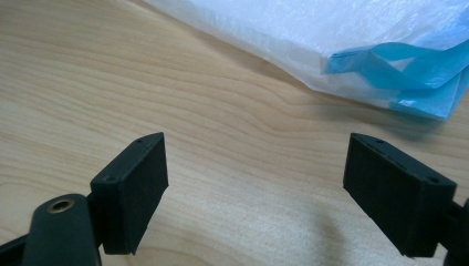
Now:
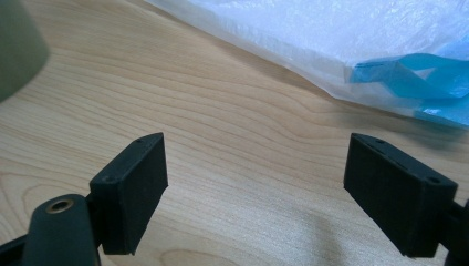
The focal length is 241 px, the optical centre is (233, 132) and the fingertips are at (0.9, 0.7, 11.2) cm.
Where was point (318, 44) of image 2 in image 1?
[298, 35]
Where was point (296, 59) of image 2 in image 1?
[273, 50]
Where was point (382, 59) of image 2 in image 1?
[355, 49]
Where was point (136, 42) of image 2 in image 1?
[114, 34]
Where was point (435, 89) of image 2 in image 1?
[411, 80]
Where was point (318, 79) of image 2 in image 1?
[296, 70]
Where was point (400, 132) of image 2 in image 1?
[377, 124]
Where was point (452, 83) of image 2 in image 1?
[430, 74]
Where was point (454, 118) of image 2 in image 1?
[428, 109]
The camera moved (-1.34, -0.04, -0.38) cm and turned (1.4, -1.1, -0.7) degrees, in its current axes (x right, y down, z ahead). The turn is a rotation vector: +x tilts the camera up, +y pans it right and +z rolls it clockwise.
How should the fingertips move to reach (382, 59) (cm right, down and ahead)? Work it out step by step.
Same point in image 1: (355, 49)
Lens distortion: small
Without the rotation = (355, 49) rotated by (-1.4, 1.1, 0.7) degrees = (361, 56)
Disparity in x = 361 − 382 = -21 px
Pixels from centre = 361 − 233 = 128 px
Depth = (focal length × move right − pixels from centre × move ahead) ÷ disparity = (241 × (-1.34) − 128 × (-0.38)) ÷ (-21) = (-322.94 − (-48.64)) ÷ (-21) = -274.3 ÷ (-21) = 13.1 cm
Right of the camera = (x − centre x) × depth ÷ focal length = (382 − 233) × 13.1 ÷ 241 = 8.1 cm
Down from the camera = (y − centre y) × depth ÷ focal length = (59 − 132) × 13.1 ÷ 241 = -4.0 cm
Offset = (right, down, depth) − fingertips = (8.1, -4.0, 13.1) − (0.9, 0.7, 11.2) = (7.2, -4.7, 1.9) cm
Is that point where the fingertips would close? no
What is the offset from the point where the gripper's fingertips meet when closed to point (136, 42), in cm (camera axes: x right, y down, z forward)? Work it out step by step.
Same point in image 1: (114, 34)
Lens distortion: small
Without the rotation = (114, 34) rotated by (-1.4, 1.1, 0.7) degrees = (122, 40)
Disparity in x = 122 − 136 = -14 px
Pixels from centre = 122 − 233 = -111 px
Depth = (focal length × move right − pixels from centre × move ahead) ÷ disparity = (241 × (-1.34) − (-111) × (-0.38)) ÷ (-14) = (-322.94 − 42.18) ÷ (-14) = -365.12 ÷ (-14) = 26.1 cm
Right of the camera = (x − centre x) × depth ÷ focal length = (136 − 233) × 26.1 ÷ 241 = -10.5 cm
Down from the camera = (y − centre y) × depth ÷ focal length = (42 − 132) × 26.1 ÷ 241 = -9.7 cm
Offset = (right, down, depth) − fingertips = (-10.5, -9.7, 26.1) − (0.9, 0.7, 11.2) = (-11.4, -10.4, 14.9) cm
Is that point where the fingertips would close? no
